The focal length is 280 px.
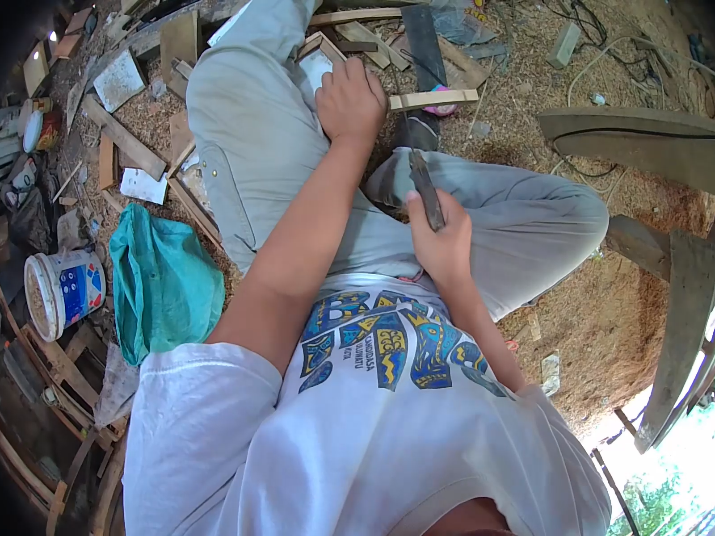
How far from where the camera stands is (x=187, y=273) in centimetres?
63.5

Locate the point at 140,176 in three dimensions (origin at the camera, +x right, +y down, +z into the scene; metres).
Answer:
(-0.670, -0.283, 0.609)

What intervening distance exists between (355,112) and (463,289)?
0.283 m

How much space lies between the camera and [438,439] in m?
0.151

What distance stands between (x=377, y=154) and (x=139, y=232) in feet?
2.146

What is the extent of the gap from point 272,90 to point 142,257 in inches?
21.09

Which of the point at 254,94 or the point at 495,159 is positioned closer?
the point at 254,94

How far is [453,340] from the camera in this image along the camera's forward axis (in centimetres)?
26.9

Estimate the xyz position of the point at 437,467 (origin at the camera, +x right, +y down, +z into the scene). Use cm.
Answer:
(4.7, 12.3, 13.1)

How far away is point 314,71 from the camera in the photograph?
0.369 meters

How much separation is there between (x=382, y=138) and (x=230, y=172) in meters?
0.430

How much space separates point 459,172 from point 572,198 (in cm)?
22.6

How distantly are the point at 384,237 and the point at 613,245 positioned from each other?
867 mm

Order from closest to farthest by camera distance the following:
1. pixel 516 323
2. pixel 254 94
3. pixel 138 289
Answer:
pixel 254 94 < pixel 138 289 < pixel 516 323

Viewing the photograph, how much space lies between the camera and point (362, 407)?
15.2 cm

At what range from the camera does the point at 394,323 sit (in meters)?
0.234

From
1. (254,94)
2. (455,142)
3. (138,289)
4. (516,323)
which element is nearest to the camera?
(254,94)

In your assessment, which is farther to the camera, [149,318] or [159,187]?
[159,187]

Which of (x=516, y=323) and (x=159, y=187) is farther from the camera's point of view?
(x=516, y=323)

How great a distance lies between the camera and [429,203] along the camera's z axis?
315mm

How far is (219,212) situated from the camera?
0.340m

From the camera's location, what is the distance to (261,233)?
351mm

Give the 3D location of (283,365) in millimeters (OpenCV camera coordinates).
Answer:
(-64, 82, 216)
